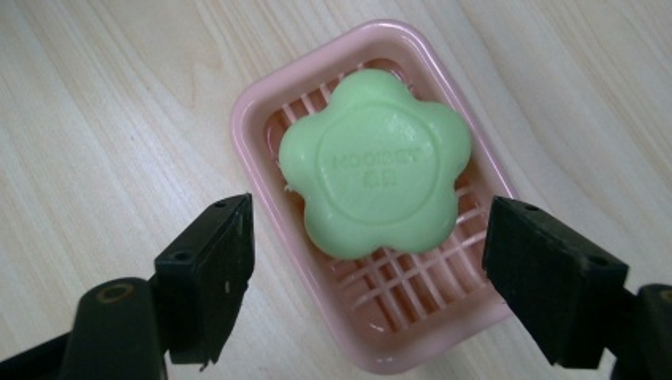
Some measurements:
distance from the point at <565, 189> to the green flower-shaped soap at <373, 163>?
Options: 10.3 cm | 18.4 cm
10.3 cm
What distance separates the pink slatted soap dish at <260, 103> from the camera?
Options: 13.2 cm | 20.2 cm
13.2 cm
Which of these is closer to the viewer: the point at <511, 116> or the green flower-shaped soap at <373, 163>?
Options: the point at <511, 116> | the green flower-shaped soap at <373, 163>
the green flower-shaped soap at <373, 163>
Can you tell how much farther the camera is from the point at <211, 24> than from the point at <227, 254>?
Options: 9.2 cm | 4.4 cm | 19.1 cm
9.2 cm
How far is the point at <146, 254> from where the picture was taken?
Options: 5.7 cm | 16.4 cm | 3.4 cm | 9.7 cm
16.4 cm
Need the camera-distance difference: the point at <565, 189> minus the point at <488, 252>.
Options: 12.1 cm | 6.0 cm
6.0 cm
